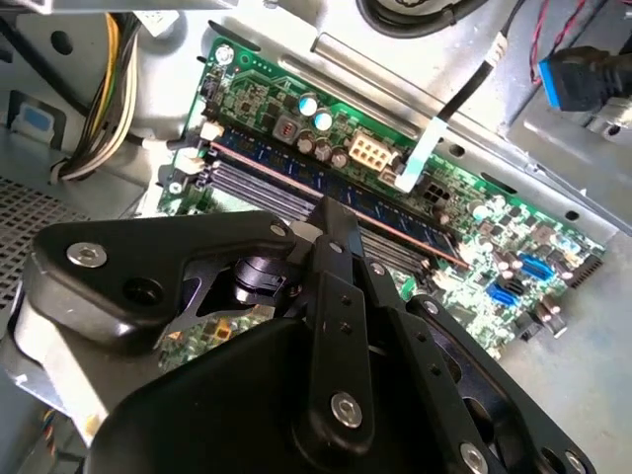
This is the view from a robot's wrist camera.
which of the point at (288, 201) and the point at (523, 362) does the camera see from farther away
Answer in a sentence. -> The point at (523, 362) is the farther one.
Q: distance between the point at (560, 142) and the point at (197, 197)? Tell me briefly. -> Around 17.6 cm.
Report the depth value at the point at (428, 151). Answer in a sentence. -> The camera is 18.2 cm from the point at (428, 151).
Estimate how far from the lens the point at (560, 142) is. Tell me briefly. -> Roughly 16.5 cm.
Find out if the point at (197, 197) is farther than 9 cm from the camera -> Yes.
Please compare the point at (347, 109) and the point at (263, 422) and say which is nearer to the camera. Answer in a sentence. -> The point at (263, 422) is the nearer one.
